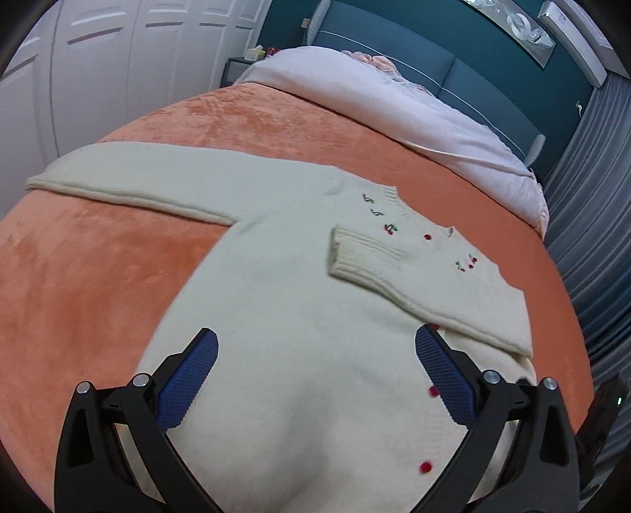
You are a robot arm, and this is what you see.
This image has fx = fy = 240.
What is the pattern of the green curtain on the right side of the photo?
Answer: The curtain is grey and appears plain.
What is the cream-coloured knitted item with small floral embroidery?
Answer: A cardigan.
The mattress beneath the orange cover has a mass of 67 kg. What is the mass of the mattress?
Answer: 67 kg.
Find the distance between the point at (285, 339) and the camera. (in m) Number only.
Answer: 0.179
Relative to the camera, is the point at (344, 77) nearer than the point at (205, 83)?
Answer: yep
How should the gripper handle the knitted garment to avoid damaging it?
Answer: It should grip the fabric gently and avoid pulling on the embroidery or buttons.
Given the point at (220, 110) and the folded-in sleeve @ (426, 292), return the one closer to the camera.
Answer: folded-in sleeve @ (426, 292)
